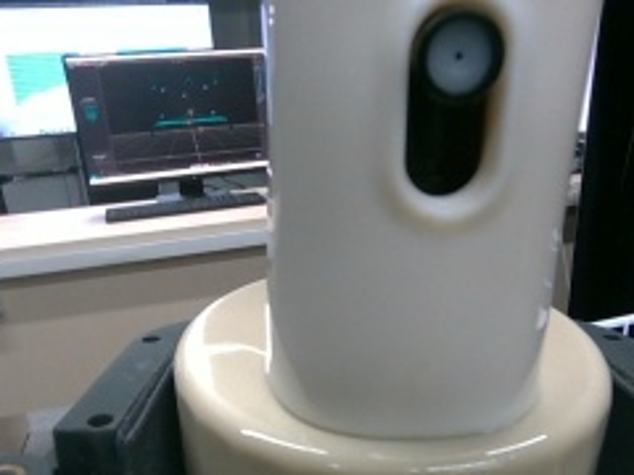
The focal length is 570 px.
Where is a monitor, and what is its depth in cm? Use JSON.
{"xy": [167, 109], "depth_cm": 157.1}
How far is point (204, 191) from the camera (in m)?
1.724
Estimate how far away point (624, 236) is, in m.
1.364
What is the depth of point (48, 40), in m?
3.411
